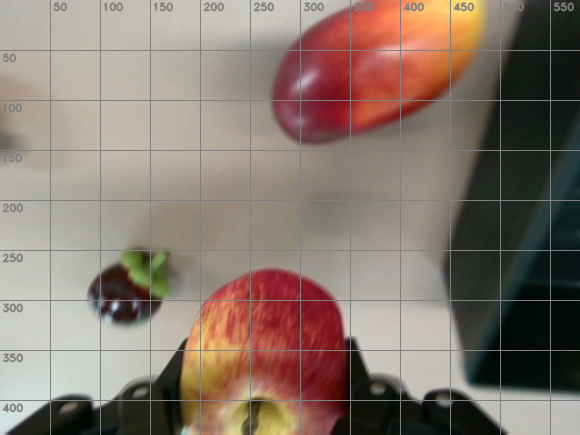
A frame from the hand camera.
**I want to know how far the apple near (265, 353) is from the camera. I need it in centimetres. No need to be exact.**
Measured from the camera, the apple near (265, 353) is 12cm away.

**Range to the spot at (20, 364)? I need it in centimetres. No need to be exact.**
The z-distance from the camera to the spot at (20, 364) is 46cm.

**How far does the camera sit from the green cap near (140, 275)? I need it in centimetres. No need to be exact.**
Relative to the camera, the green cap near (140, 275) sits at a depth of 30cm.

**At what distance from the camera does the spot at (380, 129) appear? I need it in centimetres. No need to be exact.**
The depth of the spot at (380, 129) is 25cm.

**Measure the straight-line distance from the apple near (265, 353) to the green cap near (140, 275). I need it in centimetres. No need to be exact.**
The Euclidean distance from the apple near (265, 353) to the green cap near (140, 275) measures 22cm.

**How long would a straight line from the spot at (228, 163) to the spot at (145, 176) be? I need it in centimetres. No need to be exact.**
The distance from the spot at (228, 163) to the spot at (145, 176) is 7cm.

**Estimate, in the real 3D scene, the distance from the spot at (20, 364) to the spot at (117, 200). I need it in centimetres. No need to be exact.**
As the crow flies, the spot at (20, 364) to the spot at (117, 200) is 33cm.

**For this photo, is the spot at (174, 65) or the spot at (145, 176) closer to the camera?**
Between the spot at (145, 176) and the spot at (174, 65), the nearer to the camera turns out to be the spot at (174, 65).

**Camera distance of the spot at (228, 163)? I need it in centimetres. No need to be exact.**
In camera coordinates, the spot at (228, 163) has a depth of 27cm.

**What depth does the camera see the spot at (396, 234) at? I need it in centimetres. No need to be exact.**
The distance between the lens and the spot at (396, 234) is 29cm.

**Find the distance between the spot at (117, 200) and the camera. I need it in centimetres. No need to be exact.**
The range from the camera to the spot at (117, 200) is 29cm.

